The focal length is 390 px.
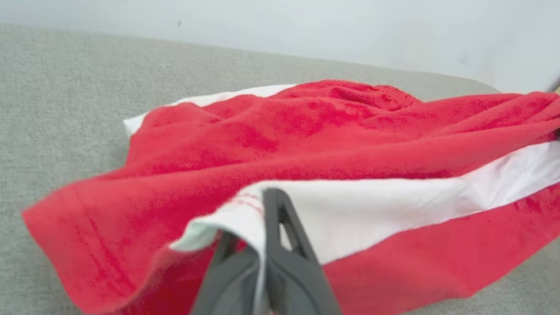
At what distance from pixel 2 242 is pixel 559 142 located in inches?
11.65

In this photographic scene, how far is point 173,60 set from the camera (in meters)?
0.303

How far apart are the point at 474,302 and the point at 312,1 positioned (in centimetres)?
56.7

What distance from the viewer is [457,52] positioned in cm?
97.0

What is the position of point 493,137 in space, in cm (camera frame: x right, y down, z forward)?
(10.7, -1.0, 20.4)

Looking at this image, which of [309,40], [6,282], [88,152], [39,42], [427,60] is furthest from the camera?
[427,60]

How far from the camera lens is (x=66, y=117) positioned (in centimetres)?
21.7

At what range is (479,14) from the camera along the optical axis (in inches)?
35.31

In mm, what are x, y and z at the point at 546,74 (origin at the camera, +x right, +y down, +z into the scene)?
(820, -257, 1241)

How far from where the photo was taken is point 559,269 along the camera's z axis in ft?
0.974

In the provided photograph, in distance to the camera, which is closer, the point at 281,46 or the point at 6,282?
the point at 6,282

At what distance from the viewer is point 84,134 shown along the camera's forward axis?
0.695 ft

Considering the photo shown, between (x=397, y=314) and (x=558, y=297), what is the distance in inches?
5.67

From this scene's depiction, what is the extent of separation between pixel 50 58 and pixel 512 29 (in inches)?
42.02

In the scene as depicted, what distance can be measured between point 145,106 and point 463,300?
22.4cm

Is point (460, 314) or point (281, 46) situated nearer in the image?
point (460, 314)

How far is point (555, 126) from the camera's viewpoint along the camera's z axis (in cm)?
23.1

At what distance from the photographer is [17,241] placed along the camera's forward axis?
157 mm

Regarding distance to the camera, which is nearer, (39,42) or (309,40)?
(39,42)

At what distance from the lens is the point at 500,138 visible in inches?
8.15

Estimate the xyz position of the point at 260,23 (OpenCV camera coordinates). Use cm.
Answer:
(-3.4, -23.0, 65.8)

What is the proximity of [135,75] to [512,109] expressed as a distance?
0.243 m

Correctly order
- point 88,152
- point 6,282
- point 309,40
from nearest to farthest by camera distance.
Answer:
point 6,282 → point 88,152 → point 309,40
